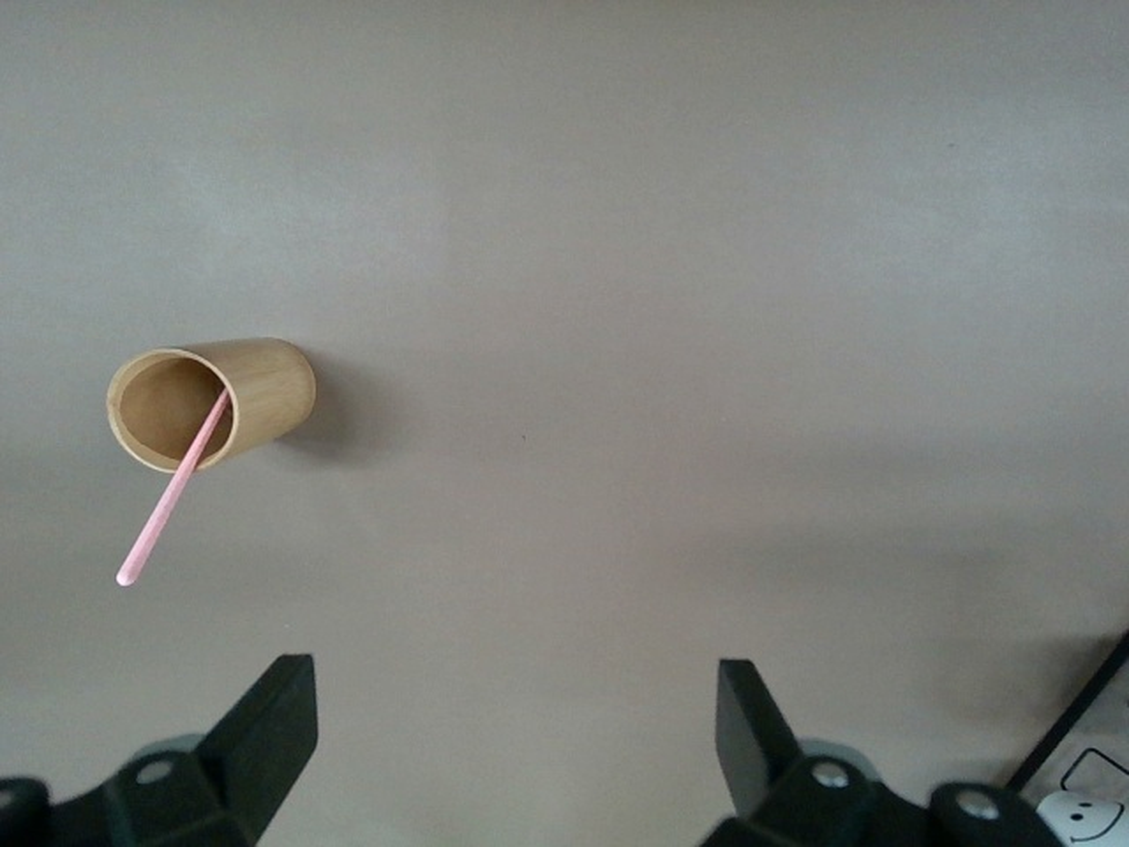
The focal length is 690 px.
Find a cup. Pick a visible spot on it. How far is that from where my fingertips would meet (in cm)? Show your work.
Where the fingertips would meet: pixel (524, 674), depth ≈ 16.4 cm
Cup: pixel (163, 392), depth ≈ 46.2 cm
Forward = object depth - fingertip depth = 46.2 - 16.4 = 29.8 cm
Right of the fingertips ≈ -26.6 cm
Down from the fingertips ≈ -8.3 cm
Distance = √(forward² + right² + down²) = √(29.8² + (-26.6)² + (-8.3)²) = 40.8 cm
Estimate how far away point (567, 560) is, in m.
0.565
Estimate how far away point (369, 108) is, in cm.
49.9
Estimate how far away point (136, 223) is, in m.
0.519
